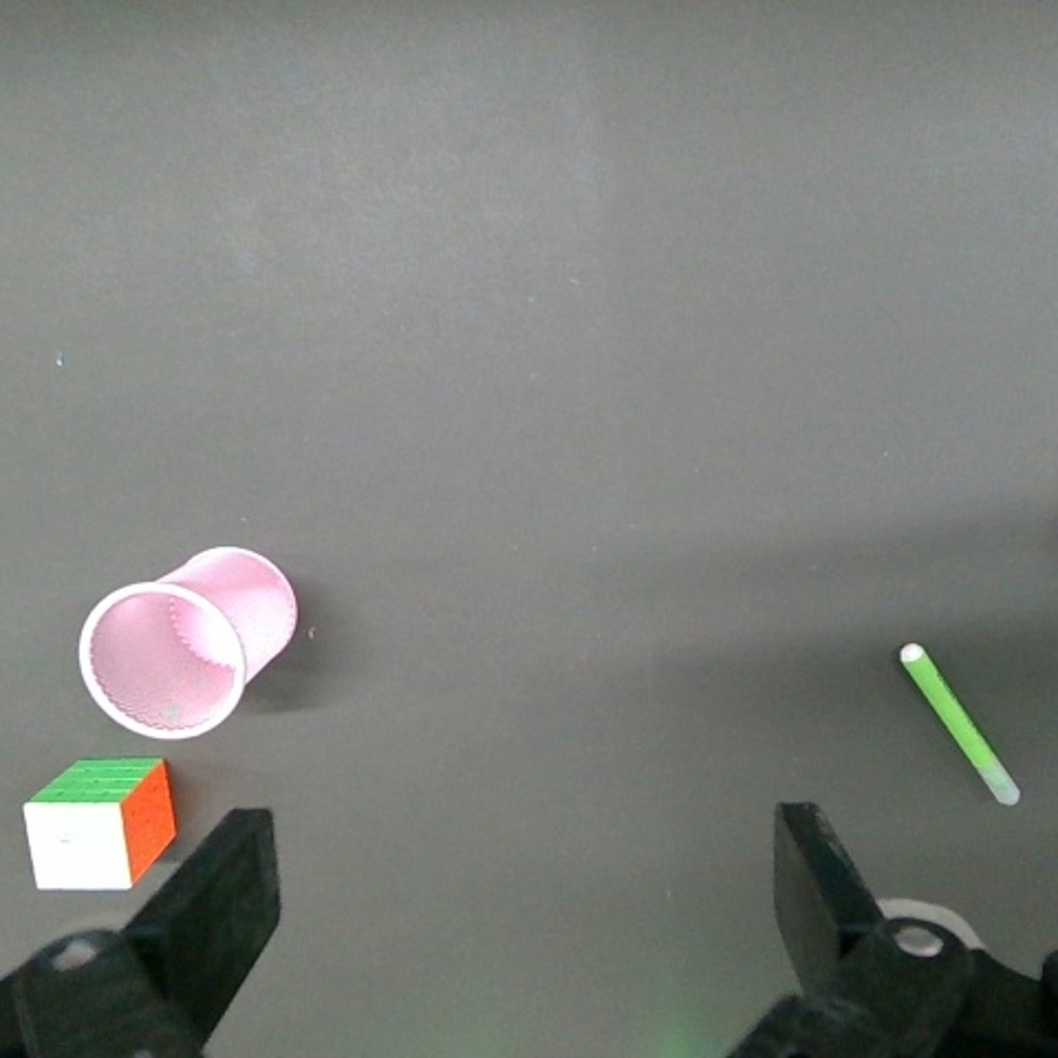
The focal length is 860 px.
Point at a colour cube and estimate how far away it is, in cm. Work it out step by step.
Position in the image: (100, 821)
Opposite edges: (100, 759), (100, 889)
Size in pixels = 889 − 759 = 130 px
Physical size ≈ 8.3 cm
Depth = focal length × physical size ÷ size in pixels = 860 × 8.3 ÷ 130 = 54.9 cm
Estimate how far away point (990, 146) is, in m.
0.486
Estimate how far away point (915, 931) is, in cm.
10.6
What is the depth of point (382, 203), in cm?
49.7
